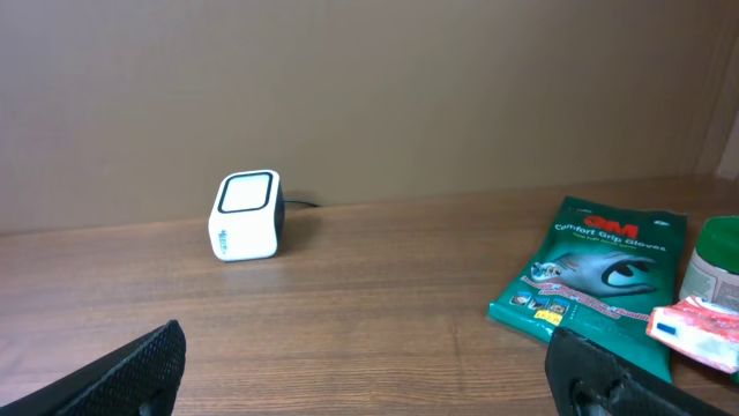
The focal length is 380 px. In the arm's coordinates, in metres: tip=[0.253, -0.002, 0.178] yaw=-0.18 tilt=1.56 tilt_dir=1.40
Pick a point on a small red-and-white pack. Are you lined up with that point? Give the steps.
Small red-and-white pack: at (693, 324)
Going straight down, the gripper lands: below the image
Offset right in the image ≈ 0.231 m
Offset up in the image ≈ 0.147 m
Image right, in the arm's axes = (cos(yaw), sin(yaw)) = (cos(-0.18), sin(-0.18)) = (0.984, -0.179)
Image up, in the arm's axes = (-sin(yaw), cos(yaw)) = (0.179, 0.984)
Move = offset right × image right + offset up × image up = 0.231 × (0.984, -0.179) + 0.147 × (0.179, 0.984) = (0.254, 0.103) m
Goal = tip + move = (0.253, -0.002) + (0.254, 0.103) = (0.507, 0.101) m
Distance to move = √(0.254² + 0.103²) = 0.274 m
Lined up (within 0.02 m)? 0.274 ≥ 0.02, so no
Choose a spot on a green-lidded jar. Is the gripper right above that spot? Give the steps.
Green-lidded jar: at (715, 260)
Going straight down, the gripper lands: below the image
Offset right in the image ≈ 0.280 m
Offset up in the image ≈ 0.195 m
Image right, in the arm's axes = (cos(yaw), sin(yaw)) = (cos(-0.18), sin(-0.18)) = (0.984, -0.179)
Image up, in the arm's axes = (-sin(yaw), cos(yaw)) = (0.179, 0.984)
Move = offset right × image right + offset up × image up = 0.280 × (0.984, -0.179) + 0.195 × (0.179, 0.984) = (0.310, 0.142) m
Goal = tip + move = (0.253, -0.002) + (0.310, 0.142) = (0.563, 0.140) m
Distance to move = √(0.310² + 0.142²) = 0.341 m
Lined up (within 0.02 m)? 0.341 ≥ 0.02, so no
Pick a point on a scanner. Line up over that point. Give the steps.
Scanner: at (247, 216)
Going straight down, the gripper lands: below the image
Offset right in the image ≈ -0.174 m
Offset up in the image ≈ 0.371 m
Image right, in the arm's axes = (cos(yaw), sin(yaw)) = (cos(-0.18), sin(-0.18)) = (0.984, -0.179)
Image up, in the arm's axes = (-sin(yaw), cos(yaw)) = (0.179, 0.984)
Move = offset right × image right + offset up × image up = -0.174 × (0.984, -0.179) + 0.371 × (0.179, 0.984) = (-0.105, 0.396) m
Goal = tip + move = (0.253, -0.002) + (-0.105, 0.396) = (0.148, 0.394) m
Distance to move = √((-0.105)² + 0.396²) = 0.410 m
Lined up before moving (within 0.02 m)? 0.410 ≥ 0.02, so no
